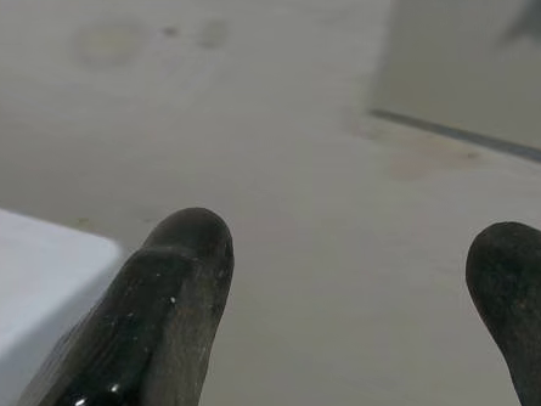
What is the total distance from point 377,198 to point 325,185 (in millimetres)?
50

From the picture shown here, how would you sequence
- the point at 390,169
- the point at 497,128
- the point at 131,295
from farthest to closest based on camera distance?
1. the point at 390,169
2. the point at 497,128
3. the point at 131,295

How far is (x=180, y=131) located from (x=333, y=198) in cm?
16.0

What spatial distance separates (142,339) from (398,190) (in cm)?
39.1

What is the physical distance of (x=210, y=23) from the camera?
43.1 centimetres

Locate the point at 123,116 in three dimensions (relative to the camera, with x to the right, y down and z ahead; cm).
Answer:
(-14.2, -8.5, 49.2)

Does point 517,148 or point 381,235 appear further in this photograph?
point 381,235

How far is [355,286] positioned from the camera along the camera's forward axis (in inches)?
18.95

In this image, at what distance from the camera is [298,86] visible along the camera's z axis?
42.6 centimetres

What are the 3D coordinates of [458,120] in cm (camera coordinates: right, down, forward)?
(15.5, -6.8, 39.1)

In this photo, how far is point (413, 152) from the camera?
1.358 ft

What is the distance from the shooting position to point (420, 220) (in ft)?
1.43

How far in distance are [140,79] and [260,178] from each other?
0.15m

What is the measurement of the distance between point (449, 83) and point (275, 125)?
0.509 ft

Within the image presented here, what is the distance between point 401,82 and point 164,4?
0.22 m

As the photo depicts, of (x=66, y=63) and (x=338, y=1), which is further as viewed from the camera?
(x=66, y=63)

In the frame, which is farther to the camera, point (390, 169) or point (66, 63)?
point (66, 63)

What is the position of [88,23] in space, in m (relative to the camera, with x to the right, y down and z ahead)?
(-0.168, -0.166, 0.468)

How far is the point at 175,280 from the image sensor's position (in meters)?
0.07

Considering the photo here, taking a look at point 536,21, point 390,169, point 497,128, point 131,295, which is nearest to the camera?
point 131,295

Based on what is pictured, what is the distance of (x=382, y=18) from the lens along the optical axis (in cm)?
38.3

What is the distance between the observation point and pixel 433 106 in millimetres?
394

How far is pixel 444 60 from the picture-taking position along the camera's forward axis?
0.38 metres
